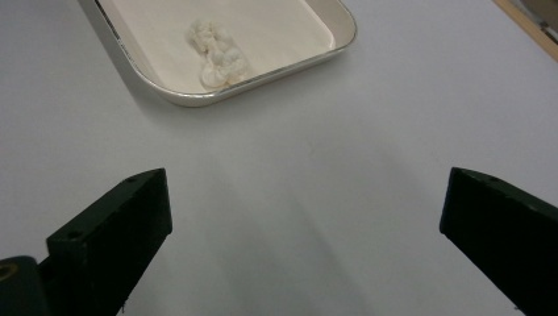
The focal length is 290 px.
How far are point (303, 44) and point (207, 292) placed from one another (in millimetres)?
163

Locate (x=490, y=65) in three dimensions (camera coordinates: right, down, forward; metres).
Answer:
(0.192, -0.084, 0.258)

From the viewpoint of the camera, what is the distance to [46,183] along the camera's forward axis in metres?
0.120

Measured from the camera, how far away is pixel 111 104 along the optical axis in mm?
144

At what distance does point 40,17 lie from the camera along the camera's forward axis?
0.155 meters

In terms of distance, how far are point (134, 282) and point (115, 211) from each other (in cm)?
2.0

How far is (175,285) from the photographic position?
11.6 cm

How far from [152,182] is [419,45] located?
0.244 metres

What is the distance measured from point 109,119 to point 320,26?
15.5 cm

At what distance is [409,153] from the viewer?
0.603 feet

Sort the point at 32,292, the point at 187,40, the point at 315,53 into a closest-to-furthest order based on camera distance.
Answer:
the point at 32,292 → the point at 187,40 → the point at 315,53

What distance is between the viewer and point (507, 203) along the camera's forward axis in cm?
6.8

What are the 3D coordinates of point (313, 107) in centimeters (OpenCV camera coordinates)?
(2.2, -3.2, 17.9)

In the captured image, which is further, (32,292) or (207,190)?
(207,190)

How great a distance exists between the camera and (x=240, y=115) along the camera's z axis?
162 mm

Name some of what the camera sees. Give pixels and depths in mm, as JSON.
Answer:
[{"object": "tray", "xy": [198, 99], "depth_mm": 140}]

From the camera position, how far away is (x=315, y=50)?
0.650 ft

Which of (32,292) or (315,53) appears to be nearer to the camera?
(32,292)
